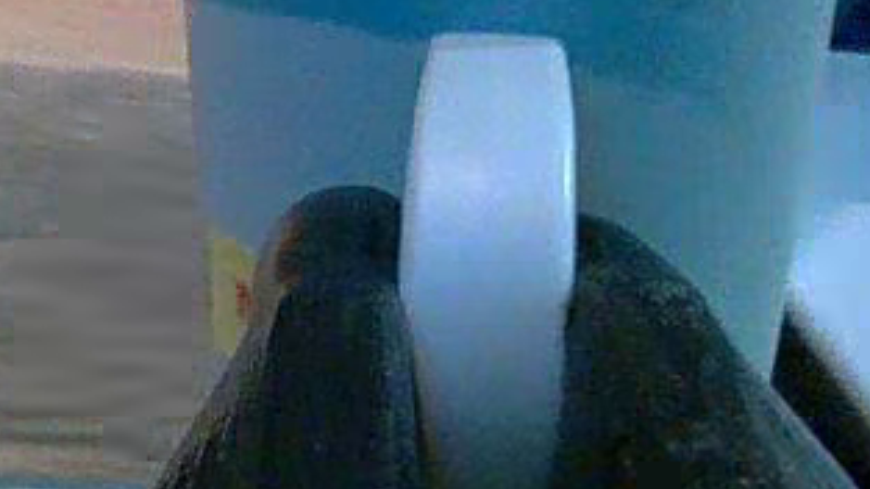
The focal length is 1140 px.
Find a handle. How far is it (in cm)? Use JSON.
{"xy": [485, 307], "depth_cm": 7.5}
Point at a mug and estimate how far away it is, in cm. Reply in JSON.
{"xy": [526, 81], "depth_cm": 8.9}
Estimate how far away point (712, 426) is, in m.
0.064
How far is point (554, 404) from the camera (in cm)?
7.6
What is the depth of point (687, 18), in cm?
10.5
